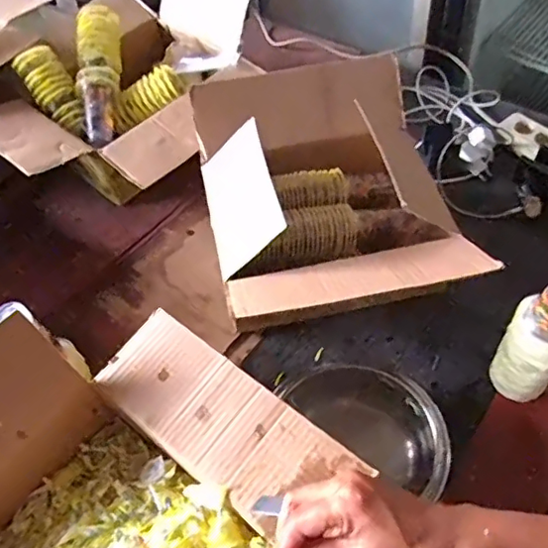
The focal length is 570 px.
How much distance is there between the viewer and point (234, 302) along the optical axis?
694mm

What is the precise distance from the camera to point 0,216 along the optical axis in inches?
40.04

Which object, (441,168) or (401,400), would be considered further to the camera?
(441,168)

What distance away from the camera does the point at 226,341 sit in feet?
2.825

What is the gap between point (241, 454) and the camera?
607 mm

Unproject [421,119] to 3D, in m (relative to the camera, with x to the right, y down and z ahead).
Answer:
(0.288, -0.301, 1.127)

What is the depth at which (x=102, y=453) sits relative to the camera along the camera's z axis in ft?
2.349

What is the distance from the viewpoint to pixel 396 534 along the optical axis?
37.2cm

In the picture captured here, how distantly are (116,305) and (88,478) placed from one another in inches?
12.08

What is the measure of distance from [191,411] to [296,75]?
53.8 centimetres

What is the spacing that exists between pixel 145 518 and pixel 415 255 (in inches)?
18.16

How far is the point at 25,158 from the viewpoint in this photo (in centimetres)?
89.8

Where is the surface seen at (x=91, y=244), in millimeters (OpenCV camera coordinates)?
(-315, -51, 994)

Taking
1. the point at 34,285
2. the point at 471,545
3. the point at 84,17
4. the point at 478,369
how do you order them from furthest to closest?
the point at 84,17, the point at 34,285, the point at 478,369, the point at 471,545

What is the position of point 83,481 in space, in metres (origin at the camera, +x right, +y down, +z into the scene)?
(-0.230, 0.250, 0.685)

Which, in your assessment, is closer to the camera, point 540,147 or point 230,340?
point 230,340

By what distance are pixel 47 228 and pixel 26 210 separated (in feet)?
0.182

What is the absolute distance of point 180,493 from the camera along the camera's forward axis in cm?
62.8

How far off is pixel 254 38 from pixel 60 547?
3.675ft

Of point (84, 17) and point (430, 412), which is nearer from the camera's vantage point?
point (430, 412)

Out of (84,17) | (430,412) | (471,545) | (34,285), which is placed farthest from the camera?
(84,17)

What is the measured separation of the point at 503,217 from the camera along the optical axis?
98.4 centimetres

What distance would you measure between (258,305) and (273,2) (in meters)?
1.051
